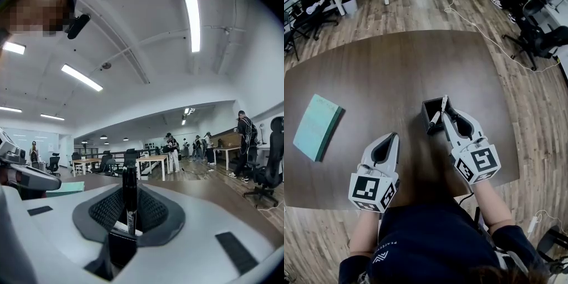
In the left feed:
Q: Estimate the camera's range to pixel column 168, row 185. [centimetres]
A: Pixel column 168, row 185 is at a depth of 48.6 cm.
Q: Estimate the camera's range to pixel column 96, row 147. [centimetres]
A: Pixel column 96, row 147 is at a depth of 513.8 cm.
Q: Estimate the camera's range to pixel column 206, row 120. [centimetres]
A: Pixel column 206, row 120 is at a depth of 460.6 cm.
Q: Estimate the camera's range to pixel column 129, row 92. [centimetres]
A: Pixel column 129, row 92 is at a depth of 303.3 cm.
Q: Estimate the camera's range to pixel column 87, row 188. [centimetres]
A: Pixel column 87, row 188 is at a depth of 43.2 cm.
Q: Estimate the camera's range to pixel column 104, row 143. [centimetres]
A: Pixel column 104, row 143 is at a depth of 501.9 cm.
